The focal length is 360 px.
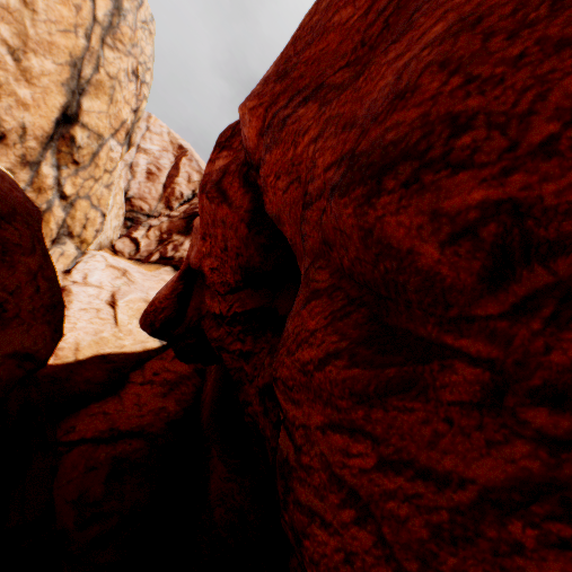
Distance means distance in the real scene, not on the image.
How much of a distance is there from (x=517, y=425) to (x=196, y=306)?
1022 cm

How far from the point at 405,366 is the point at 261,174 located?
9.70 feet

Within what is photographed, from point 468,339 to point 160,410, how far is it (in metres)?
18.0

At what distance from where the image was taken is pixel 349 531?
286cm

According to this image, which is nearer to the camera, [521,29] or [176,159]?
[521,29]

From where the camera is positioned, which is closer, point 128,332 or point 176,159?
point 128,332

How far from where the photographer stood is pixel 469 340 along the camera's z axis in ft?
7.21

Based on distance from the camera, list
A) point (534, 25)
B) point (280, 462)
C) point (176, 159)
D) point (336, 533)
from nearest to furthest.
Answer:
point (534, 25), point (336, 533), point (280, 462), point (176, 159)

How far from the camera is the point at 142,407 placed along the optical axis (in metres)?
17.7

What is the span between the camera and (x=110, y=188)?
21914 mm

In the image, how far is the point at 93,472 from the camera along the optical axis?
599 inches

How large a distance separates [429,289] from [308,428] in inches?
78.2

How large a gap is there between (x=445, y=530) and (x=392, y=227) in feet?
6.59

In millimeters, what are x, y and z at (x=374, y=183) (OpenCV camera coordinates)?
(612, -709, 2513)

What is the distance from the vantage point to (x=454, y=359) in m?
2.30

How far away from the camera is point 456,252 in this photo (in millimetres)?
2064

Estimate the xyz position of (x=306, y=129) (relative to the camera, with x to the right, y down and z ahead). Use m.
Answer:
(0.21, -1.61, 3.74)

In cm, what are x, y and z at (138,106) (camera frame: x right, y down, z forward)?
(-939, -1140, 2340)

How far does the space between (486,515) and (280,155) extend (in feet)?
12.4

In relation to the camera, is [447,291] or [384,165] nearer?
[447,291]

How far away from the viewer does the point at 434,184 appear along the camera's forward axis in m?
2.13

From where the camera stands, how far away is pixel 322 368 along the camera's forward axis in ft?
10.5

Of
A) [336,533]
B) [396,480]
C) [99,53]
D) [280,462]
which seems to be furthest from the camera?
[99,53]
